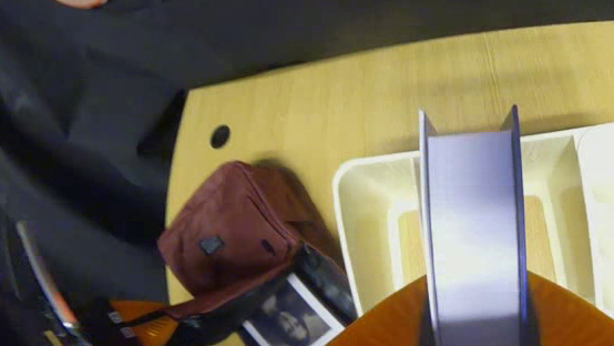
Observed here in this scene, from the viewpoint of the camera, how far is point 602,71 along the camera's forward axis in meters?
0.392

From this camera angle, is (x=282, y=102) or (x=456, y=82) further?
(x=282, y=102)

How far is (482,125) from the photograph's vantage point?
0.470m

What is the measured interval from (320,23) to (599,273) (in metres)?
0.477

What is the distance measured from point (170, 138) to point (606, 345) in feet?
2.808

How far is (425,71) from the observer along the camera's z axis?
1.779ft

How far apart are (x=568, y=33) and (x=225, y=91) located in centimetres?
69.2

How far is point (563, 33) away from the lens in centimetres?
43.9

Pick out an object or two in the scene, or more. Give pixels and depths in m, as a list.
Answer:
- thin purple-edged book (474,257): 0.091 m

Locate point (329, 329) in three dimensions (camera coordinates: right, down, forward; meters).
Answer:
(0.009, 0.239, 0.448)

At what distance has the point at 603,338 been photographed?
63 mm

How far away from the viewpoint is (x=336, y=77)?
0.627 m

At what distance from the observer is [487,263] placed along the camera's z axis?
0.090 metres

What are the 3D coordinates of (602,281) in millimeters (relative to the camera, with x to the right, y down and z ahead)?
(258, 131, 236)

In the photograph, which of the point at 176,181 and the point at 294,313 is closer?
the point at 294,313

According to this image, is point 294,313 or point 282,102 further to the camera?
point 282,102

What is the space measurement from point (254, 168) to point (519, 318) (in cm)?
46.7

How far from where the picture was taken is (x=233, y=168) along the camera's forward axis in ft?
1.708
